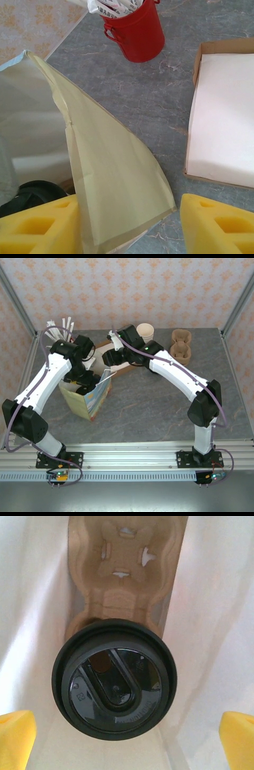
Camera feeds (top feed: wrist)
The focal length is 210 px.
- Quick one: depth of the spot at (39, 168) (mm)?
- From the viewpoint of this photo, the spot at (39, 168) is 251 mm away.
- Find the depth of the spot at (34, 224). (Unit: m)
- Seen from the camera, the spot at (34, 224) lies at a depth of 0.072 m.
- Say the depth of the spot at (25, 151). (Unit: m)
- Relative to the camera, the spot at (25, 151) sits at a depth of 0.216 m.
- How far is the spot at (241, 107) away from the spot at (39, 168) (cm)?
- The spot at (241, 107) and the spot at (39, 168) are 28.3 cm apart.
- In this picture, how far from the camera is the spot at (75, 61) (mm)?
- The range from the camera to the spot at (75, 61) is 482 mm.
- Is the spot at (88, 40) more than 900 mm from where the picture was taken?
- No.
